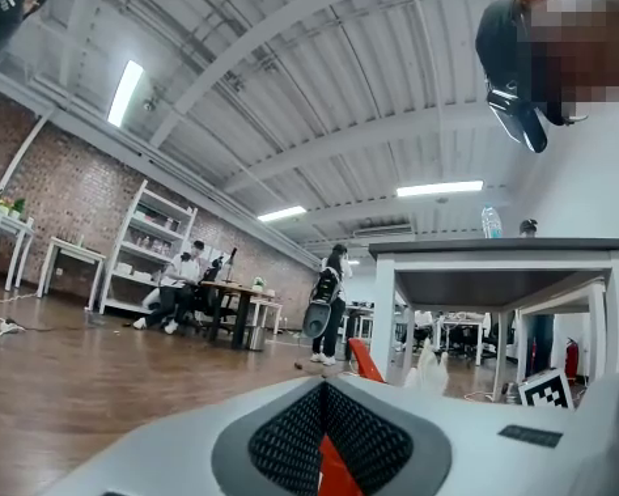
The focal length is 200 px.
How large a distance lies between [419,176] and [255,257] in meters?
3.839

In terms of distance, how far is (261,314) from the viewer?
4654 mm

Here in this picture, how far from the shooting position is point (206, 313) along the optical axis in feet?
8.227

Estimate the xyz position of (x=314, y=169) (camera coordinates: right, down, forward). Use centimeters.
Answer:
(7.6, -133.0, 328.3)

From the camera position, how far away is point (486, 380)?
1360 mm

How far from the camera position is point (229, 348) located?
1989 millimetres

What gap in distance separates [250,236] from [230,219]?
685 mm

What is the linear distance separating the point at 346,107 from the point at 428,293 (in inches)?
91.43

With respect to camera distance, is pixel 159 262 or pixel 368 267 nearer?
pixel 159 262

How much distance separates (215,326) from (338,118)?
9.874 feet

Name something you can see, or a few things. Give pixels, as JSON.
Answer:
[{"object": "extinguisher", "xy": [363, 360]}]

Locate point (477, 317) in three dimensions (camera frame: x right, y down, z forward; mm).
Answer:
(2817, 1095, 2515)

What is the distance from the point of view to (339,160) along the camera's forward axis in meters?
2.987

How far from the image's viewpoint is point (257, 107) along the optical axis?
2296 mm

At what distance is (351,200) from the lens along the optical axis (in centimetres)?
390.6

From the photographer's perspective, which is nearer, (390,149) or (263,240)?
(390,149)

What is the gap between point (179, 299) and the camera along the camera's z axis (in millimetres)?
2164

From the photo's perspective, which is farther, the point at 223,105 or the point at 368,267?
the point at 368,267
